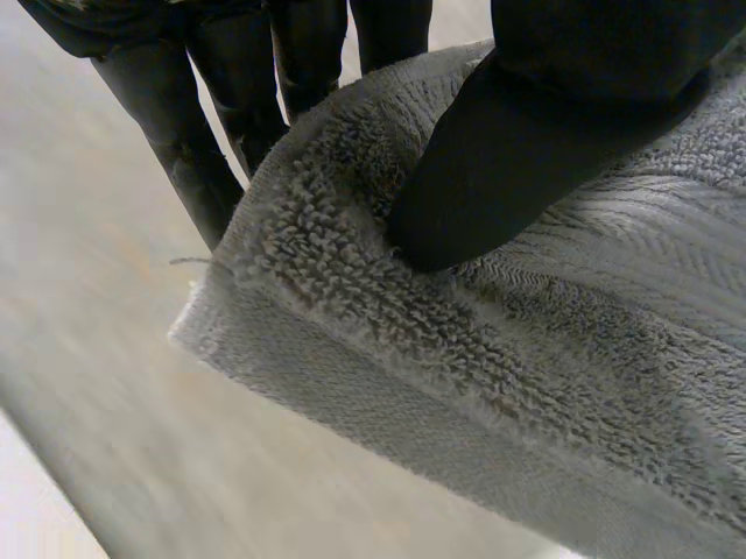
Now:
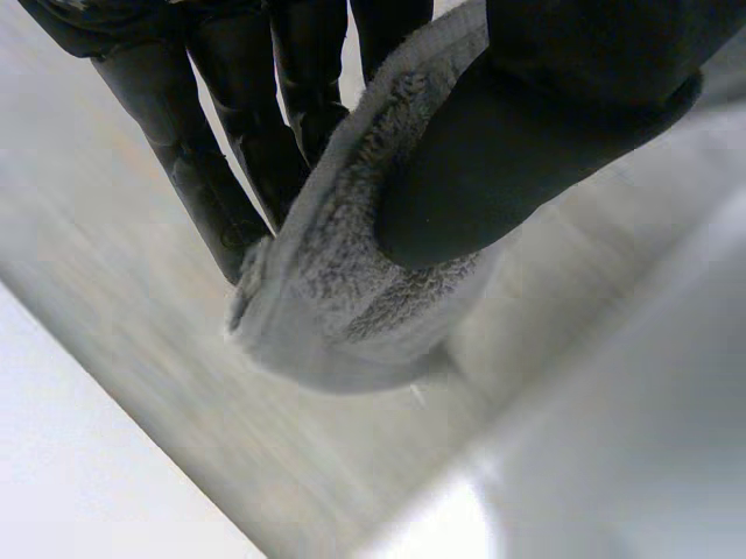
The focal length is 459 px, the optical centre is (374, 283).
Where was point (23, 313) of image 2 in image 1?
[7, 423]
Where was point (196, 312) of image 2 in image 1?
[187, 432]
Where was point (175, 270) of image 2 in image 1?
[170, 385]
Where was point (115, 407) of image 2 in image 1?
[90, 534]
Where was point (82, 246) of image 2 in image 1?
[77, 353]
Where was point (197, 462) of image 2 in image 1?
out of view
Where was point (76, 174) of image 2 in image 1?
[80, 278]
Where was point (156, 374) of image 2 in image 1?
[139, 497]
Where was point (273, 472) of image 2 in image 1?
out of view
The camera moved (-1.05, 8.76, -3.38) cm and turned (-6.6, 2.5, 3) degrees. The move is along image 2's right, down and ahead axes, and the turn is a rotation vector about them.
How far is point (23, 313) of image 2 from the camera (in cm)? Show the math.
Match in image 1: (7, 423)
Lens distortion: small
With the camera's turn undone = (7, 423) rotated by (6.6, -2.5, -3) degrees = (-8, 390)
Shift in y = 390 - 313 = 77 px
Pixels from centre = 390 - 283 = 107 px
Depth = (focal length * move down - pixels from centre * move ahead) / shift = (459 * 8.76 - 107 * (-3.38)) / 77 = (4020.84 - (-361.66)) / 77 = 4382.5 / 77 = 56.9 cm
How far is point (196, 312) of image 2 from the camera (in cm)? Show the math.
Match in image 1: (187, 432)
Lens distortion: small
With the camera's turn undone = (187, 432) rotated by (6.6, -2.5, -3) degrees = (176, 387)
Shift in y = 387 - 312 = 75 px
Pixels from centre = 387 - 283 = 104 px
Depth = (focal length * move down - pixels from centre * move ahead) / shift = (459 * 8.76 - 104 * (-3.38)) / 75 = (4020.84 - (-351.52)) / 75 = 4372.36 / 75 = 58.3 cm
